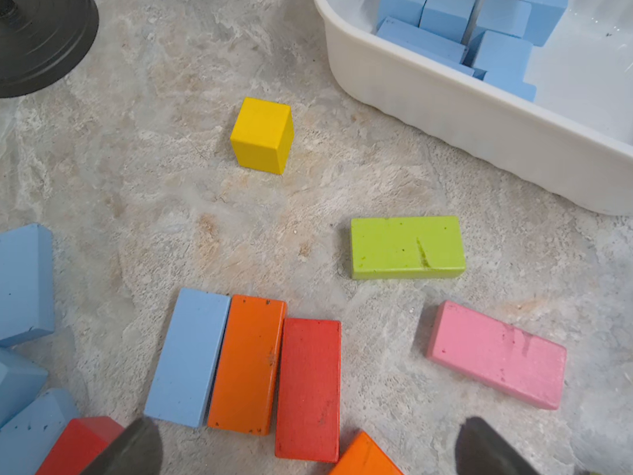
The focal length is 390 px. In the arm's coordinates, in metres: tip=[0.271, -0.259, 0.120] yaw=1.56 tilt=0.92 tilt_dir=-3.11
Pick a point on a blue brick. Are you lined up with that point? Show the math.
Blue brick: at (176, 399)
Where the gripper would land if lowered straight down: (322, 421)
Error right in the image ≈ -0.069 m
Error up in the image ≈ 0.009 m
Image right, in the arm's axes = (cos(yaw), sin(yaw)) = (cos(1.56), sin(1.56)) = (0.011, 1.000)
Image up, in the arm's axes = (-sin(yaw), cos(yaw)) = (-1.000, 0.011)
Move = error right × image right + error up × image up = -0.069 × (0.011, 1.000) + 0.009 × (-1.000, 0.011) = (-0.010, -0.069) m
Goal = tip + move = (0.271, -0.259) + (-0.010, -0.069) = (0.261, -0.328) m
Distance to move = √((-0.010)² + (-0.069)²) = 0.070 m
Lined up (within 0.02 m)? 0.070 ≥ 0.02, so no
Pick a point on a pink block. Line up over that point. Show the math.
Pink block: at (479, 345)
Where the gripper would land if lowered straight down: (322, 421)
Error right in the image ≈ 0.076 m
Error up in the image ≈ 0.030 m
Image right, in the arm's axes = (cos(yaw), sin(yaw)) = (cos(1.56), sin(1.56)) = (0.011, 1.000)
Image up, in the arm's axes = (-sin(yaw), cos(yaw)) = (-1.000, 0.011)
Move = error right × image right + error up × image up = 0.076 × (0.011, 1.000) + 0.030 × (-1.000, 0.011) = (-0.029, 0.076) m
Goal = tip + move = (0.271, -0.259) + (-0.029, 0.076) = (0.242, -0.183) m
Distance to move = √((-0.029)² + 0.076²) = 0.081 m
Lined up to begin with (within 0.02 m)? 0.081 ≥ 0.02, so no
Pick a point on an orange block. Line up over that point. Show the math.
Orange block: at (242, 401)
Where the gripper would land if lowered straight down: (322, 421)
Error right in the image ≈ -0.038 m
Error up in the image ≈ 0.009 m
Image right, in the arm's axes = (cos(yaw), sin(yaw)) = (cos(1.56), sin(1.56)) = (0.011, 1.000)
Image up, in the arm's axes = (-sin(yaw), cos(yaw)) = (-1.000, 0.011)
Move = error right × image right + error up × image up = -0.038 × (0.011, 1.000) + 0.009 × (-1.000, 0.011) = (-0.009, -0.038) m
Goal = tip + move = (0.271, -0.259) + (-0.009, -0.038) = (0.262, -0.297) m
Distance to move = √((-0.009)² + (-0.038)²) = 0.039 m
Lined up to begin with (within 0.02 m)? 0.039 ≥ 0.02, so no
